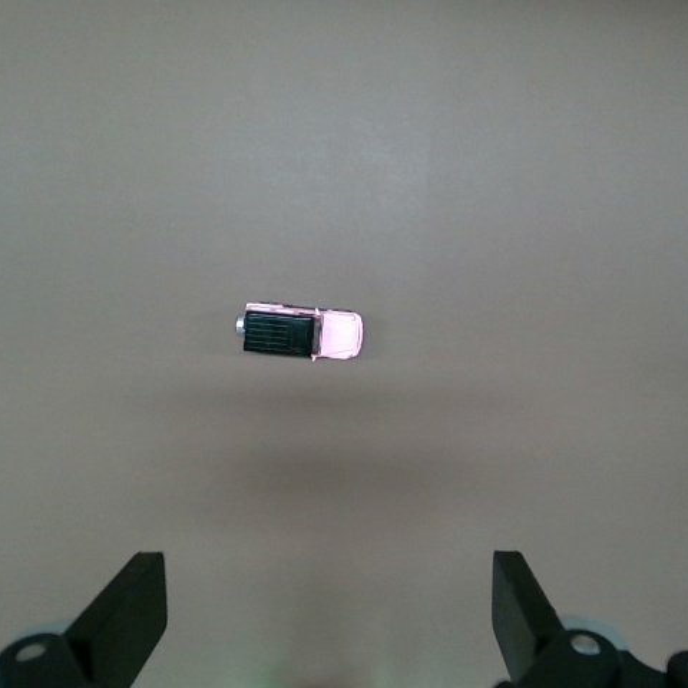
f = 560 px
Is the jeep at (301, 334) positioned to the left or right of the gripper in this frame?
That's left.
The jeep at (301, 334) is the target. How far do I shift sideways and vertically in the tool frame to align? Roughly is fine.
Shift 6 centimetres to the left and 4 centimetres up.
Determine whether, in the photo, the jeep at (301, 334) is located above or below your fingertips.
The jeep at (301, 334) appears above the fingertips in the photo.
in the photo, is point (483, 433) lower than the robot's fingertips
No.
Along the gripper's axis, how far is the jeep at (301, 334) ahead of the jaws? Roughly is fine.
Still 41 centimetres.
